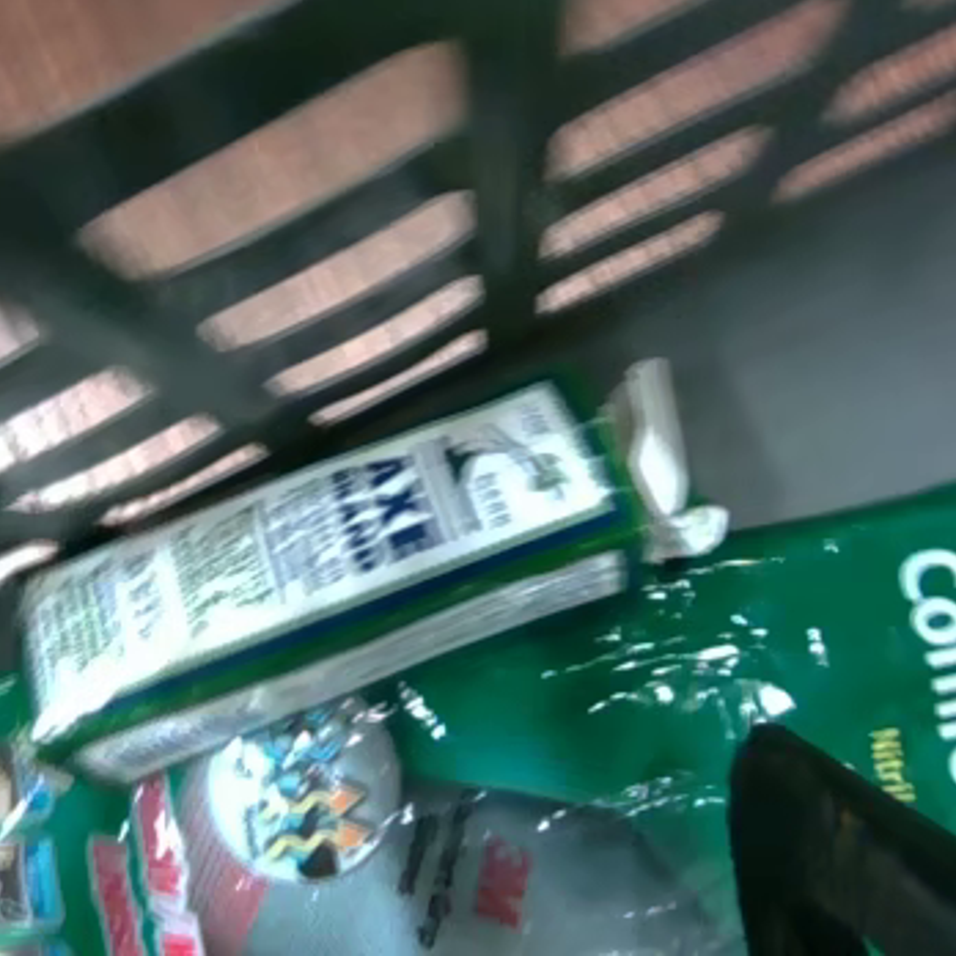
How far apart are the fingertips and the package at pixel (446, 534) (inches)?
1.4
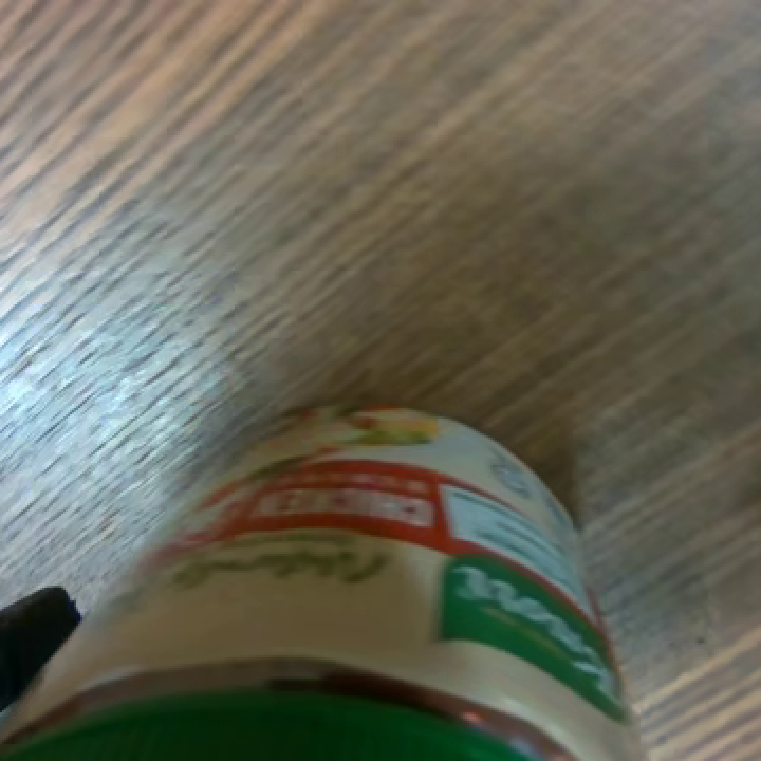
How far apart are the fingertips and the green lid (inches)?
2.0
